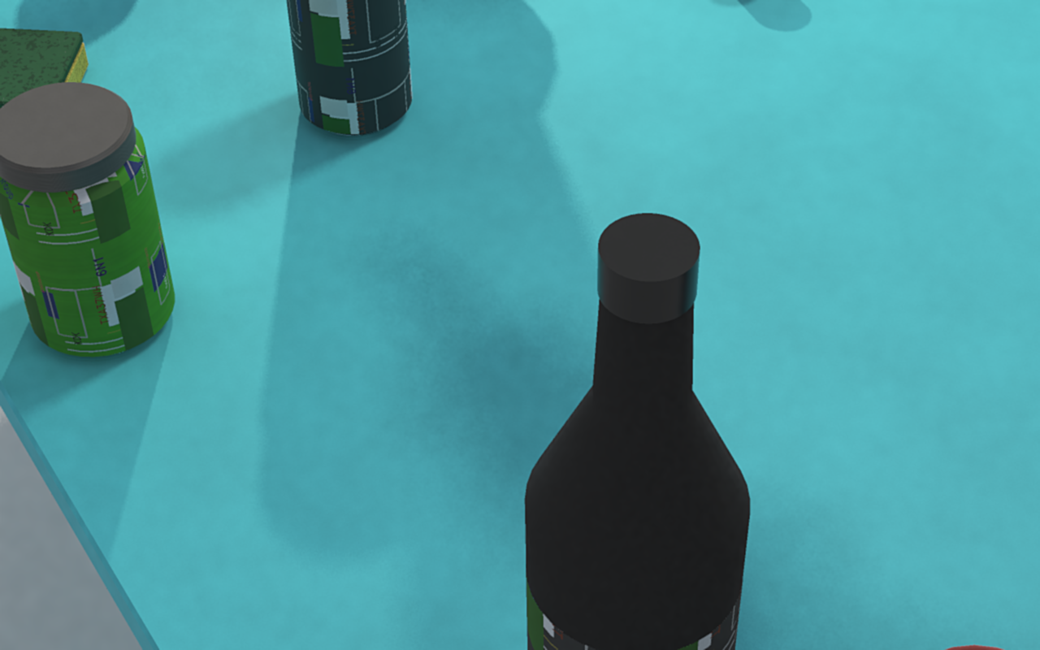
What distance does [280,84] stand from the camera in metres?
1.09

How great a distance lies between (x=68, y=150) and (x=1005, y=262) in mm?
483

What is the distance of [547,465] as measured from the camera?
2.002 ft

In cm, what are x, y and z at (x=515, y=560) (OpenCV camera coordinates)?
(-0.2, 10.7, 83.9)

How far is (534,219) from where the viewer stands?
1005mm

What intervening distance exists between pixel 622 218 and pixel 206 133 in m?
0.56

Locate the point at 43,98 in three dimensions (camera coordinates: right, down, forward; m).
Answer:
(-0.228, -0.108, 0.883)

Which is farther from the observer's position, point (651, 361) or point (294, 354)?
point (294, 354)

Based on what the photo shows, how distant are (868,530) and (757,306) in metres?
0.15

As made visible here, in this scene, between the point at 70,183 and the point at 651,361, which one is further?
the point at 70,183

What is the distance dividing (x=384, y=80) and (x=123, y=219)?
20.9 cm

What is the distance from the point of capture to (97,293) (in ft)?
2.95

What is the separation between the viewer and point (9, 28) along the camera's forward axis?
1.10m

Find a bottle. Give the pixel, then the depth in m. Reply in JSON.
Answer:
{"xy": [638, 473], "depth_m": 0.580}

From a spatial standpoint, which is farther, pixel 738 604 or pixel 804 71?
pixel 804 71

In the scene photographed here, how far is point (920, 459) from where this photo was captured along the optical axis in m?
0.88

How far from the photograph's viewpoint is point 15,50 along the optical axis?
3.546ft

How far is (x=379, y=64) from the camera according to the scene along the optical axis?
3.356ft
